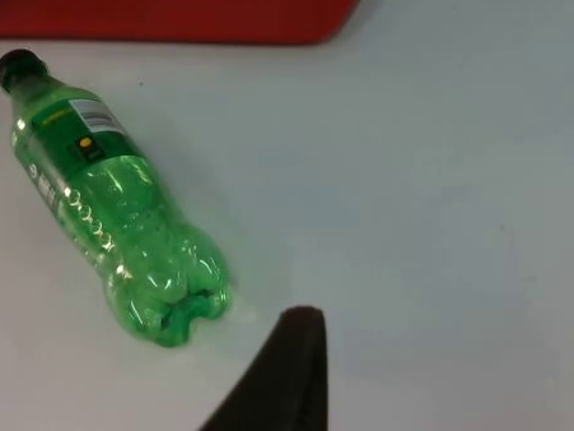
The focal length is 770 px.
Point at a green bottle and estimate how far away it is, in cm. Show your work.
Position in the image: (163, 274)
Endpoints: (59, 222), (148, 163)
Apparent span = √((148 − 59)² + (222 − 163)²) = 107 px
Real span ≈ 5.7 cm
Distance = focal length × real span / apparent span = 770 × 5.7 / 107 = 41.0 cm
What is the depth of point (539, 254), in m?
0.446
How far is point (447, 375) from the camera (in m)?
0.404
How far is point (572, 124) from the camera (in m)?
0.507
